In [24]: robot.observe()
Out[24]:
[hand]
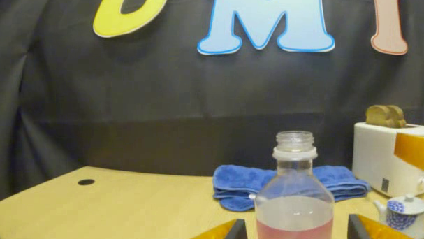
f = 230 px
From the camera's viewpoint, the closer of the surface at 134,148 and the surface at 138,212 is the surface at 138,212.
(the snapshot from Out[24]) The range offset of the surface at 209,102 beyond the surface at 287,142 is 43.5 centimeters.
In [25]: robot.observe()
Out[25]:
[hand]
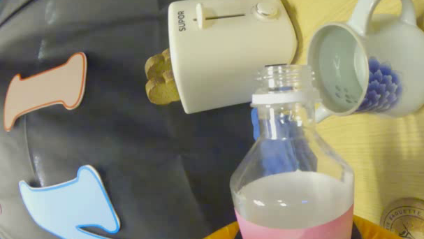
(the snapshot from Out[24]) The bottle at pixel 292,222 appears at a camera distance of 13.3 centimeters.
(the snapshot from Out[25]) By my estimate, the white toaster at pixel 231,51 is 26.3 centimeters from the camera.
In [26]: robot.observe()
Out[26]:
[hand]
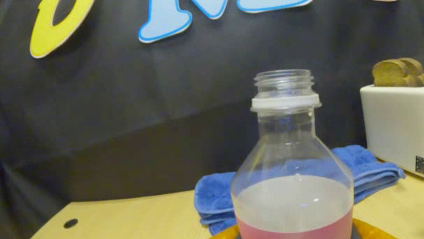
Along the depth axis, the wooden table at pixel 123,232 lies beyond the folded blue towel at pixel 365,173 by 9.8 centimeters.
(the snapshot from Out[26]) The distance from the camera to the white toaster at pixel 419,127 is 23.0 centimeters.
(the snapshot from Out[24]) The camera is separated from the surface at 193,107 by 60.0 centimeters.
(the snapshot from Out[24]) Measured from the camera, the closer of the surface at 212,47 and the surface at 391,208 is the surface at 391,208.
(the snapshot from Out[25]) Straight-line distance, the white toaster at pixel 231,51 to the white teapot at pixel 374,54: 18.5 centimeters.
